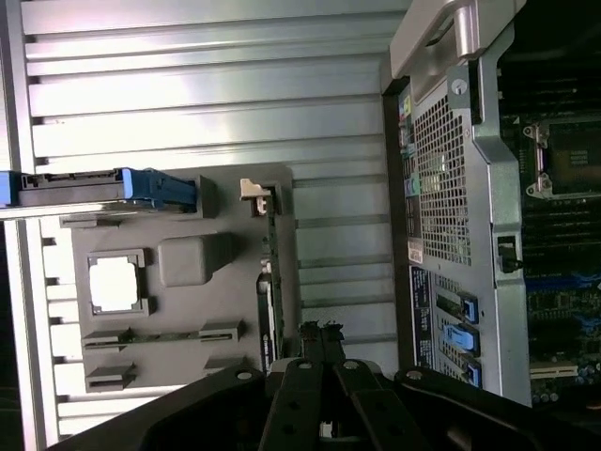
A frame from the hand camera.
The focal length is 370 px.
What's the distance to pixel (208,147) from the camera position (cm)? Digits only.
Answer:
36.4
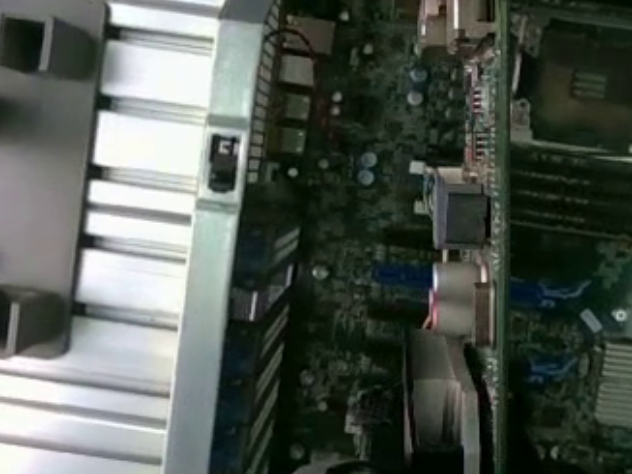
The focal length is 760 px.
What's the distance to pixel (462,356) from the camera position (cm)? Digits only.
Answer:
13.8
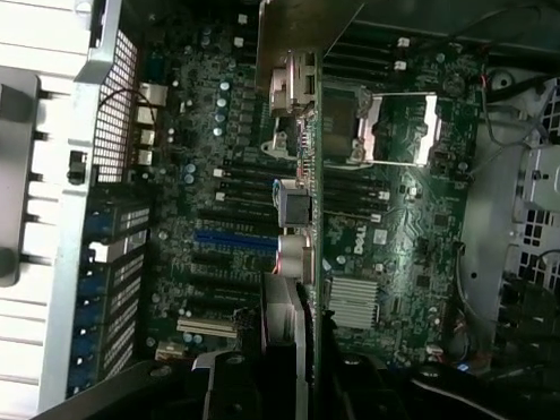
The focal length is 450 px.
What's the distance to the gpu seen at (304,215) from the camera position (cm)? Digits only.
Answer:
13.6
